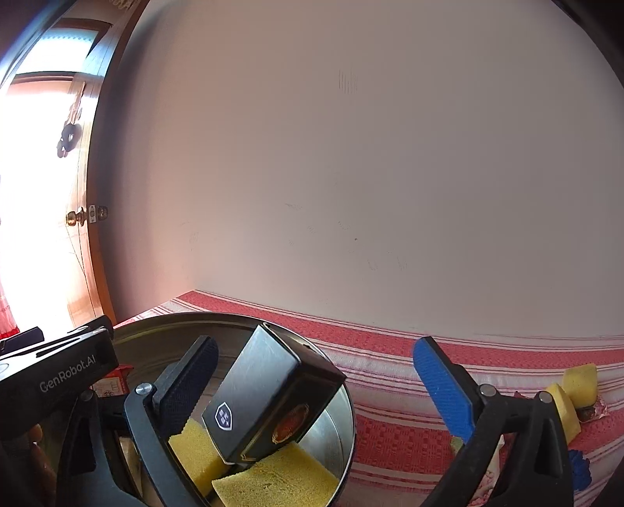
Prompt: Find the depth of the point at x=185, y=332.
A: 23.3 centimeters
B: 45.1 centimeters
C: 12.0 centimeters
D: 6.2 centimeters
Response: A

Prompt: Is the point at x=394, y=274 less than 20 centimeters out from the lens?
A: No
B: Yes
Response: A

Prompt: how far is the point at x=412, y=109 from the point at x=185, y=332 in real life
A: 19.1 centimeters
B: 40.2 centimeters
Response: B

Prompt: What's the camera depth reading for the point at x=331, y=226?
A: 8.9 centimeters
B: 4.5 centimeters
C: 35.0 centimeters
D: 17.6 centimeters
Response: C

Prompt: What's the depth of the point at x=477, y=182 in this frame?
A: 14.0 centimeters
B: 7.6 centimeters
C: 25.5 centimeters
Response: C

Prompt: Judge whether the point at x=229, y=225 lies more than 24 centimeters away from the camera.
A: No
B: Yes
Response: B

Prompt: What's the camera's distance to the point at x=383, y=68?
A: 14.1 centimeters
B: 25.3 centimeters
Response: B

